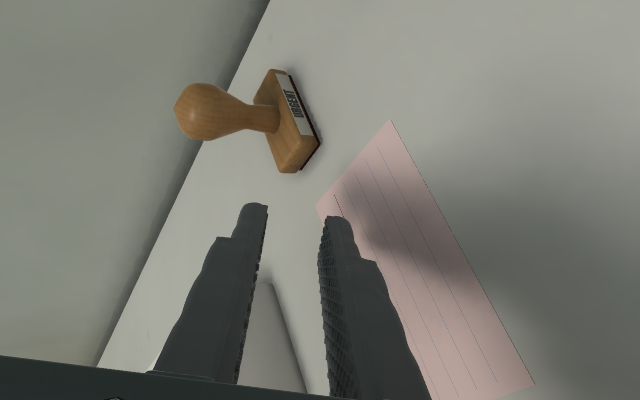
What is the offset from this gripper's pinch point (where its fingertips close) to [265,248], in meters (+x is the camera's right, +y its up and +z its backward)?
(-0.026, -0.019, -0.109)

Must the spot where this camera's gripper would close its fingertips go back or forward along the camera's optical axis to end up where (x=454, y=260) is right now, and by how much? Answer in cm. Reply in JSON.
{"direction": "back", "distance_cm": 2.1}

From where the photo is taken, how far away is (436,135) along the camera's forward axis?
193mm

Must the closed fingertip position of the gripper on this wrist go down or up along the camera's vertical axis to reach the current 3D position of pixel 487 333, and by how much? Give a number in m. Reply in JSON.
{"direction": "down", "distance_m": 0.036}

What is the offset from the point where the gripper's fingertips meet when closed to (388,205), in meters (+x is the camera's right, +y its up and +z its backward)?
(0.046, 0.013, -0.010)

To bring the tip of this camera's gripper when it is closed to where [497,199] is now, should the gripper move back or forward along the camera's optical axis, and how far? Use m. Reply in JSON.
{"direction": "back", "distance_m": 0.037}

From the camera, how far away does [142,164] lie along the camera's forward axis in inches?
16.85

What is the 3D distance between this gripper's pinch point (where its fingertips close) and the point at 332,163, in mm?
62

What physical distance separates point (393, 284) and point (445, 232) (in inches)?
1.61

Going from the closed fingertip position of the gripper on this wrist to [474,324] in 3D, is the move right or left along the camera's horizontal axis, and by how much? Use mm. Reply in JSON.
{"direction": "right", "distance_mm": 74}

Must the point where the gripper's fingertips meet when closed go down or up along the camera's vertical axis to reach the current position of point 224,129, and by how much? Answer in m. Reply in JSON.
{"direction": "up", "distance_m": 0.054}

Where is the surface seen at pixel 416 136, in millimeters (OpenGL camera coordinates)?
(44, 29, -203)

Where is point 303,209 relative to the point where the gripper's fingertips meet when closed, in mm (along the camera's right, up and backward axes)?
(2, 10, -70)

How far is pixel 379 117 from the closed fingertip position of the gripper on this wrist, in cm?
7.2

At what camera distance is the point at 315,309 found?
0.879 ft

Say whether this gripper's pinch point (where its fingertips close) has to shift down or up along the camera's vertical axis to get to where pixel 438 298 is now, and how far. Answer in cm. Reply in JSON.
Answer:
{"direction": "down", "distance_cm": 2.7}

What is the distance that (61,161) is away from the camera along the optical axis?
38.8cm

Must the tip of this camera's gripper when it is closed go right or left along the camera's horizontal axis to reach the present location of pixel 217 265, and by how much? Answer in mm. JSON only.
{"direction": "left", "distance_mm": 19}

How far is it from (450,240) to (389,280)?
0.042m

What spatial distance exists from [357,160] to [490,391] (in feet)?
0.402
